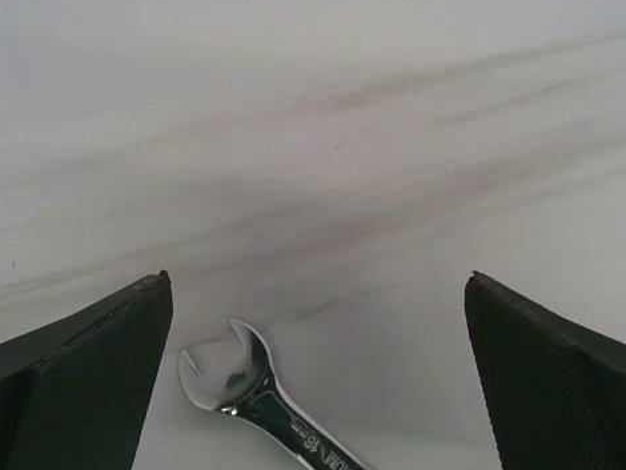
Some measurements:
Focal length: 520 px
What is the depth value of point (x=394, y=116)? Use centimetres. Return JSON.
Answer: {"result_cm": 25}
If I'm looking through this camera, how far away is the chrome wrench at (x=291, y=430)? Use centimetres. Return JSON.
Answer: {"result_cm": 19}
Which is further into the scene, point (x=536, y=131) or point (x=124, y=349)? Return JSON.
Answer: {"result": "point (x=536, y=131)"}
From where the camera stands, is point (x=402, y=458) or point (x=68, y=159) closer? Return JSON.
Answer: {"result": "point (x=402, y=458)"}
